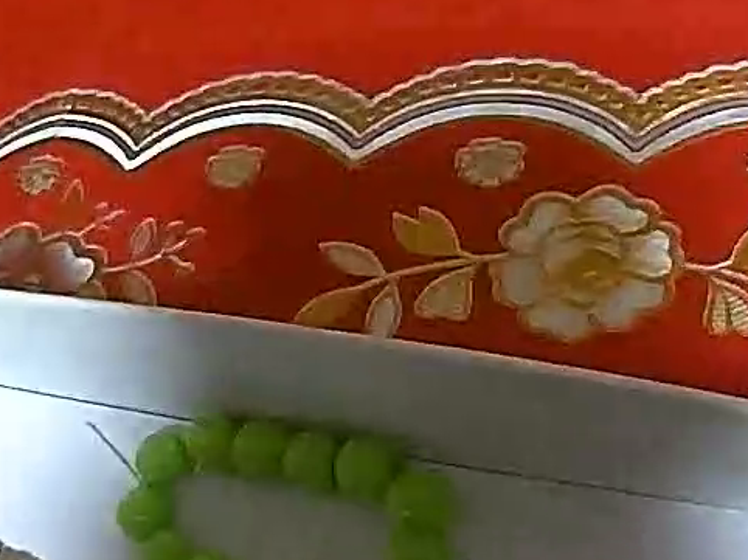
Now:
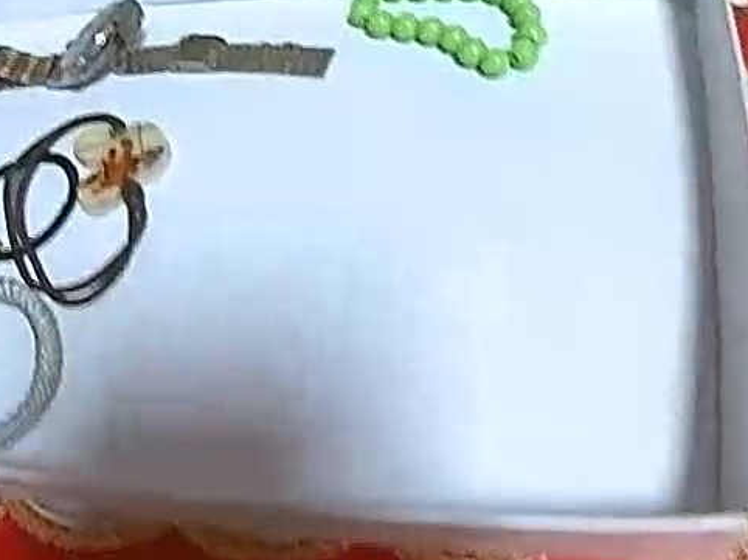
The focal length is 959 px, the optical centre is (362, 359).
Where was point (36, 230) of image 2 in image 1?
out of view
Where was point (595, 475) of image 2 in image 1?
out of view
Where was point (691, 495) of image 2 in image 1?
out of view
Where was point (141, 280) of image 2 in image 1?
out of view
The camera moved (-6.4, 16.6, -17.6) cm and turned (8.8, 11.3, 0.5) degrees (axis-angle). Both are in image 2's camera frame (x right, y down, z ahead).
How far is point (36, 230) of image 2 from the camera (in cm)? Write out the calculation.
Same point in image 1: out of view, so can't triangulate
Depth by eye ≈ 29.1 cm
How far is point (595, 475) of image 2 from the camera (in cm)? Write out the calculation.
Same point in image 1: out of view, so can't triangulate
Depth by eye ≈ 22.3 cm
